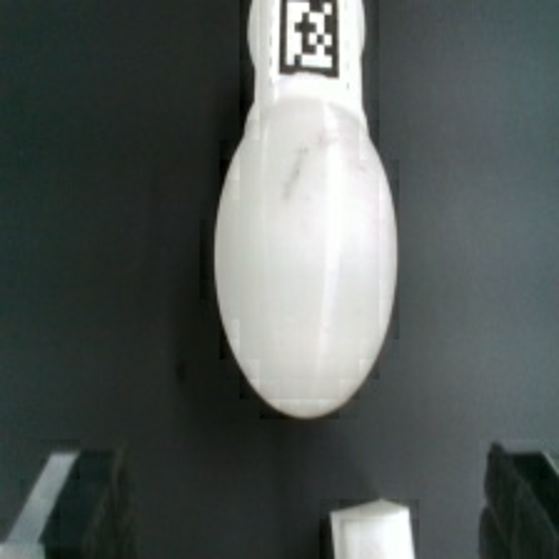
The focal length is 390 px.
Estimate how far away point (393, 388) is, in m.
0.155
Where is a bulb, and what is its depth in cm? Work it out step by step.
Location: (305, 233)
Opposite edges: (220, 208), (390, 208)
Apparent size = 390 − 220 = 170 px
Actual size ≈ 5.1 cm
Distance from the camera = focal length × actual size / apparent size = 390 × 5.1 / 170 = 11.7 cm
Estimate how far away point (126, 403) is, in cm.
15.2
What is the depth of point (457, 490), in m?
0.149
